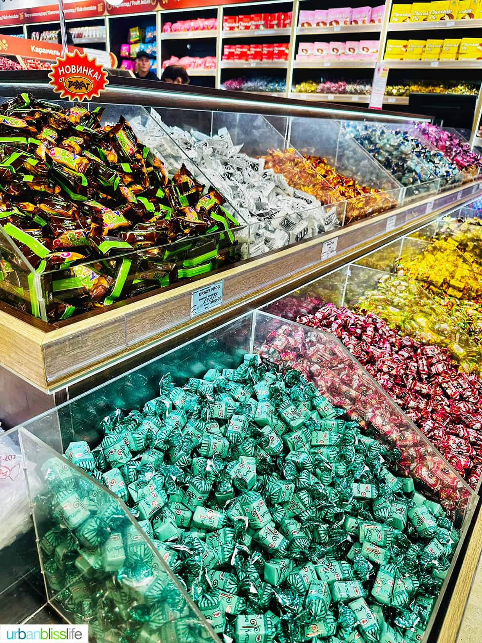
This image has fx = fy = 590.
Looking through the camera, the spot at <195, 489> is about 1.3 metres away.
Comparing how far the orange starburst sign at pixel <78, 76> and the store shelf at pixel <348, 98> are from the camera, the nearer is the orange starburst sign.
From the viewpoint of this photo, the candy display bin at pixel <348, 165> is 2.5 metres away.
